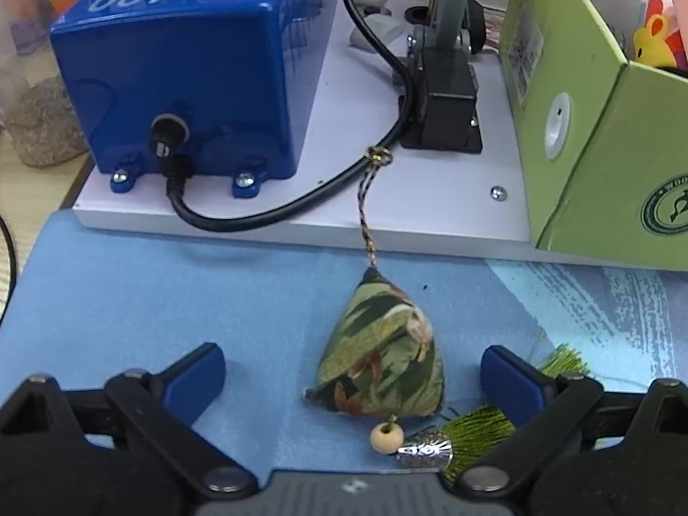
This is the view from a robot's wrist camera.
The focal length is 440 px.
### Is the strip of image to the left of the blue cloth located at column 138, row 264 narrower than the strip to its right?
Yes

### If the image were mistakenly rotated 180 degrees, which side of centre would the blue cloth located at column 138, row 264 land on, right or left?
Right

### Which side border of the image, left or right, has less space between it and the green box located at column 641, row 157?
Right

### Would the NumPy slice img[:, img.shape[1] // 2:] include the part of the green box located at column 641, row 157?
Yes

